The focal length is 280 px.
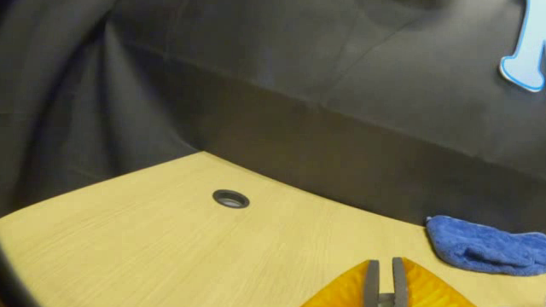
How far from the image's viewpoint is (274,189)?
1.665 ft

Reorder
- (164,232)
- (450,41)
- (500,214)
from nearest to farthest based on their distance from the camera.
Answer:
(164,232), (450,41), (500,214)

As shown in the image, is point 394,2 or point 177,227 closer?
point 177,227

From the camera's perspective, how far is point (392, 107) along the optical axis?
1.485 feet

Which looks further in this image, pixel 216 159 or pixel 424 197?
pixel 216 159

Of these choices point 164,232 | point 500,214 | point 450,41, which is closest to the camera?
point 164,232

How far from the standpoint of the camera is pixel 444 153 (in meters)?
0.441

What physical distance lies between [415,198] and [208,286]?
43.1 cm

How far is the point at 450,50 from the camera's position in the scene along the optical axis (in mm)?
401

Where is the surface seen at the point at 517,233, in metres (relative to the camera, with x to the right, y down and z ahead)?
(0.545, 0.235, 0.423)

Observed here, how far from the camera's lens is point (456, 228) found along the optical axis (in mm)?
424

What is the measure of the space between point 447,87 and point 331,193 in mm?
328

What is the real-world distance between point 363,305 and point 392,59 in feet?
1.563

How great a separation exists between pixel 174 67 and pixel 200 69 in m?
0.070

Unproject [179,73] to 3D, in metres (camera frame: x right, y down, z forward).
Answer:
(-0.214, -0.181, 0.545)

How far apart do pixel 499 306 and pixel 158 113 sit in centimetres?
72.9

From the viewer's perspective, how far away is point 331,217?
45.5cm

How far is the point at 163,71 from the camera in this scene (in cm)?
55.3

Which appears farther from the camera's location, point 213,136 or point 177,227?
point 213,136

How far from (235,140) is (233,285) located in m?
0.367

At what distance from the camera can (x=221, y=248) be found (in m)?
0.286

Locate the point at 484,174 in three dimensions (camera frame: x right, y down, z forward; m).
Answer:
(0.415, 0.054, 0.424)

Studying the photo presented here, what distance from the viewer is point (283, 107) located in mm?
508
